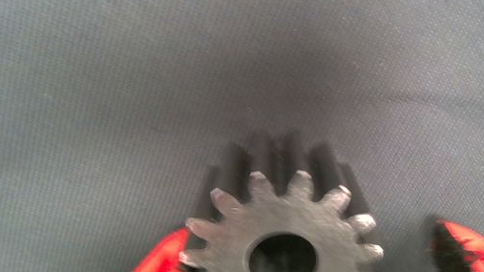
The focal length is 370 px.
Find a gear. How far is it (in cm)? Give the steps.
Location: (281, 258)
Endpoints: (181, 253), (382, 253)
Apparent size = 382 - 181 = 201 px
Actual size ≈ 4.1 cm
Distance from the camera = focal length × actual size / apparent size = 370 × 4.1 / 201 = 7.5 cm
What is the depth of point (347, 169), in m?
0.090
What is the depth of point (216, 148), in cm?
8.8
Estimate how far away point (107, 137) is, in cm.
8.5
